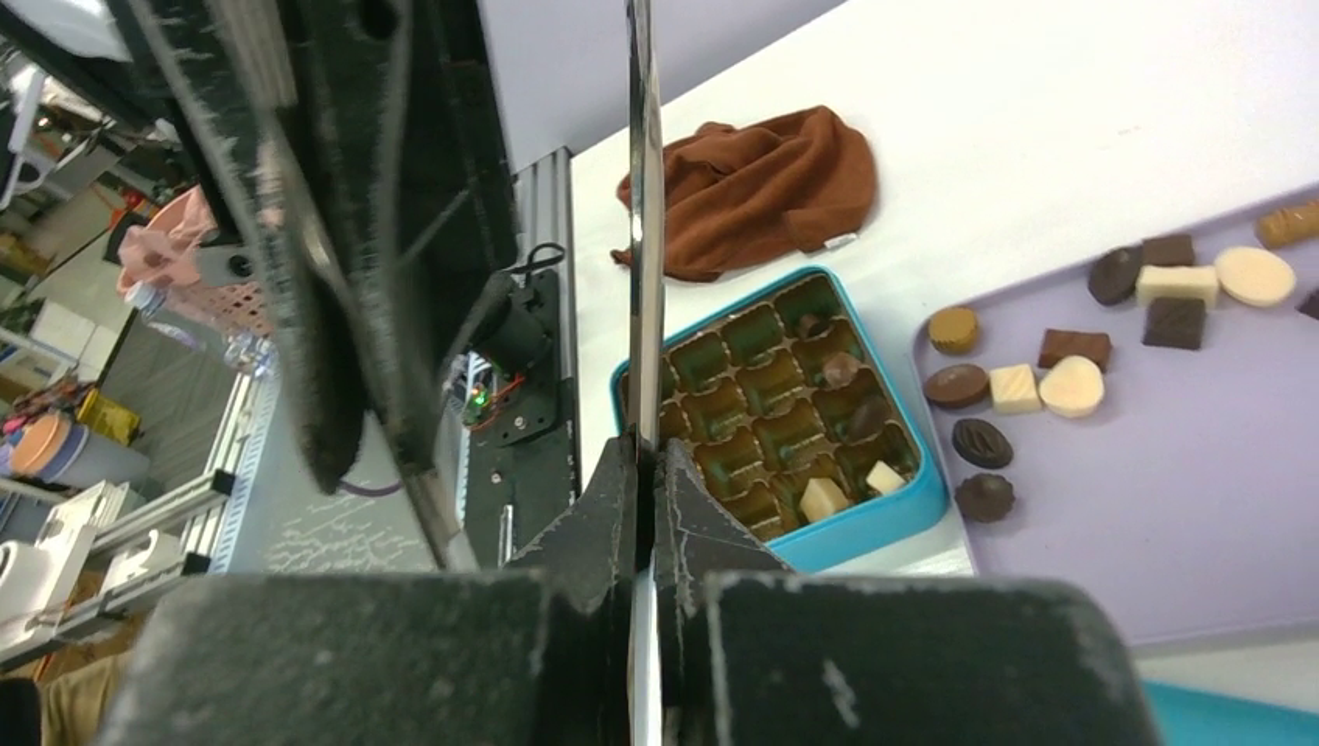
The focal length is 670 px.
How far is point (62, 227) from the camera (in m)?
4.490
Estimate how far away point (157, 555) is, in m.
0.810
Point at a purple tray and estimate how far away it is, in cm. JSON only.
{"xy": [1165, 513], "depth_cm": 33.8}
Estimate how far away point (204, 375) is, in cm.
297.7
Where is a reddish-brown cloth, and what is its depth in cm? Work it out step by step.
Position in the image: (772, 182)
Edge pixels: (756, 125), (776, 257)
Apparent span = sqrt((776 - 756)^2 + (257 - 125)^2) = 134 px
Physical span ≈ 11.6 cm
Depth = focal length * physical span / apparent span = 670 * 11.6 / 134 = 58.0 cm
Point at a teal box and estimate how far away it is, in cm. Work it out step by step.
Position in the image: (772, 428)
Edge pixels: (724, 310), (856, 555)
Apparent span = sqrt((856 - 724)^2 + (555 - 310)^2) = 278 px
Physical span ≈ 19.0 cm
Depth = focal length * physical span / apparent span = 670 * 19.0 / 278 = 45.8 cm
